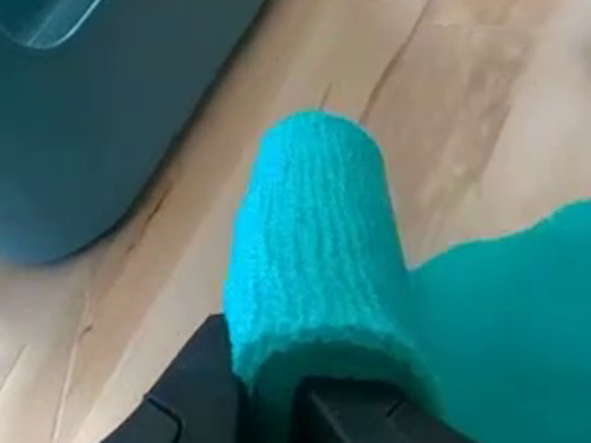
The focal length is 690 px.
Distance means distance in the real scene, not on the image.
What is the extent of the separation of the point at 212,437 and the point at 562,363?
12.6 centimetres

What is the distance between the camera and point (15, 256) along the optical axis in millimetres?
246

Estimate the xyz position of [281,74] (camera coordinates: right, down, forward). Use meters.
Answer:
(-0.007, -0.059, 0.277)

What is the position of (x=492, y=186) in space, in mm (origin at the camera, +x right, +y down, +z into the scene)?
(55, -10, 209)

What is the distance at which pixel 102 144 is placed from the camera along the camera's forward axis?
228mm

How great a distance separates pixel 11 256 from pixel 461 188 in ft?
0.527

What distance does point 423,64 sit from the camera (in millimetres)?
252

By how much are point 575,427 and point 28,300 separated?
7.29 inches

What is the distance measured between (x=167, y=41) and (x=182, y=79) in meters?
0.018

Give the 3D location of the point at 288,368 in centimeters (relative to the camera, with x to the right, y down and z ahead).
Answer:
(-0.1, 1.7, 8.2)

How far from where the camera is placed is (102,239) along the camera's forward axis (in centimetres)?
25.5

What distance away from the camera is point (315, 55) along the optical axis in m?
0.277

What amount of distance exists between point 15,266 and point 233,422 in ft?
0.728

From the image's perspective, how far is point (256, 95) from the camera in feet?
0.902

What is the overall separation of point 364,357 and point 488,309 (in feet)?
0.367

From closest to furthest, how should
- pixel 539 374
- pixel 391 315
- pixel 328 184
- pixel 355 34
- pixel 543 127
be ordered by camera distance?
pixel 391 315 → pixel 328 184 → pixel 539 374 → pixel 543 127 → pixel 355 34

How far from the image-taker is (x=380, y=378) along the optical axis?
0.081 metres

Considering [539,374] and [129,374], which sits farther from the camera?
[129,374]

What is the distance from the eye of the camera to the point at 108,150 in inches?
9.16

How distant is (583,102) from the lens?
0.712 feet

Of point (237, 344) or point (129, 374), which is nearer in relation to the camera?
point (237, 344)

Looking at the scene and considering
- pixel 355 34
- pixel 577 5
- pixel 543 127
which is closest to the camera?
pixel 543 127

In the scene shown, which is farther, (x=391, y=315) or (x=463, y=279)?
(x=463, y=279)
